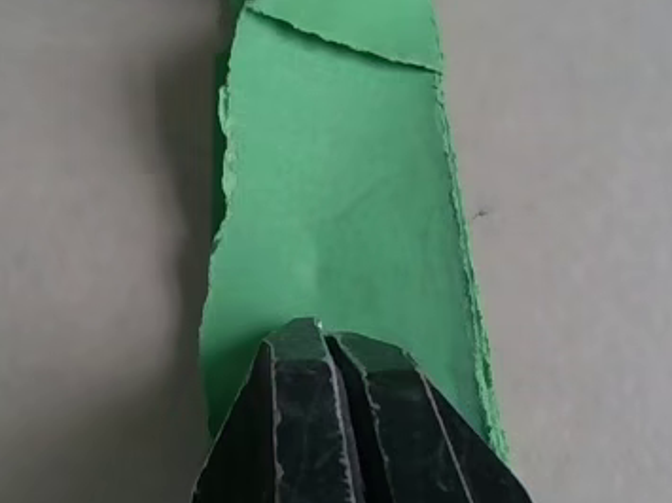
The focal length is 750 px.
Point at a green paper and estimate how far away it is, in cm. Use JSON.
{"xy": [341, 231], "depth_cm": 11.7}
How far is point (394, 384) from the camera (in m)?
0.078
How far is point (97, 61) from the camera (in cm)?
12.6
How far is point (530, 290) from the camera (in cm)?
11.5
